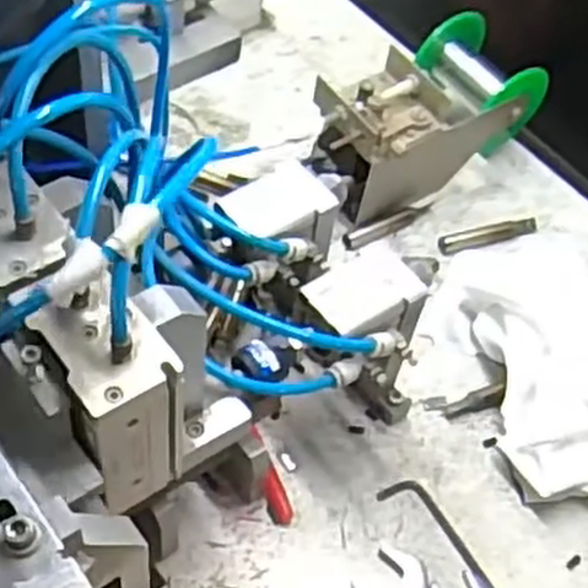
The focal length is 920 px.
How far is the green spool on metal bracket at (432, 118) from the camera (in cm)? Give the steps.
Edges: (334, 165), (543, 70)
Actual size ≈ 16.3 cm
Apparent size = √((543 - 334)² + (165 - 70)²) = 230 px
Distance from the camera = focal length · actual size / apparent size = 920 · 16.3 / 230 = 65.2 cm
